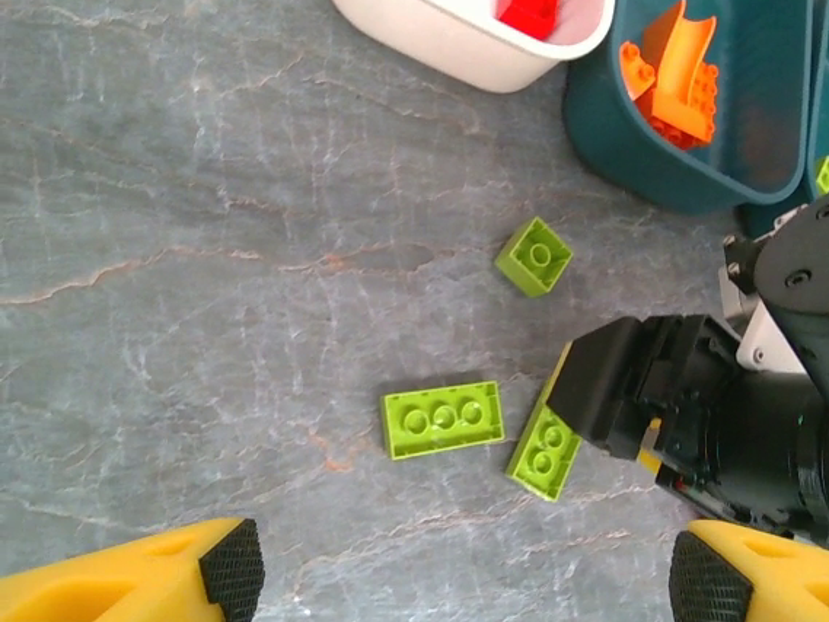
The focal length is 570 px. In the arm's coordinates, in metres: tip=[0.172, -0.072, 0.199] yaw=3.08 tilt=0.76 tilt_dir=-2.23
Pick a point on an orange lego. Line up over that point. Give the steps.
Orange lego: at (638, 75)
Where the gripper would land: (273, 470)
Gap right in the image ≈ 0.212 m
Gap up in the image ≈ 0.240 m
Image right, in the arm's axes = (cos(yaw), sin(yaw)) = (cos(3.08), sin(3.08)) = (-0.998, 0.062)
Image up, in the arm's axes = (-sin(yaw), cos(yaw)) = (-0.062, -0.998)
Move = gap right × image right + gap up × image up = 0.212 × (-0.998, 0.062) + 0.240 × (-0.062, -0.998) = (-0.226, -0.226) m
Target = tip + move = (0.172, -0.072) + (-0.226, -0.226) = (-0.054, -0.298) m
Distance to move = √((-0.226)² + (-0.226)²) = 0.320 m
Already lined up (within 0.02 m)? 0.320 ≥ 0.02, so no
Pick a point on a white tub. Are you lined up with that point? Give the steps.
White tub: at (445, 26)
Where the gripper would land: (273, 470)
Gap right in the image ≈ 0.068 m
Gap up in the image ≈ 0.219 m
Image right, in the arm's axes = (cos(yaw), sin(yaw)) = (cos(3.08), sin(3.08)) = (-0.998, 0.062)
Image up, in the arm's axes = (-sin(yaw), cos(yaw)) = (-0.062, -0.998)
Move = gap right × image right + gap up × image up = 0.068 × (-0.998, 0.062) + 0.219 × (-0.062, -0.998) = (-0.081, -0.214) m
Target = tip + move = (0.172, -0.072) + (-0.081, -0.214) = (0.091, -0.286) m
Distance to move = √((-0.081)² + (-0.214)²) = 0.229 m
Lined up (within 0.02 m)? 0.229 ≥ 0.02, so no
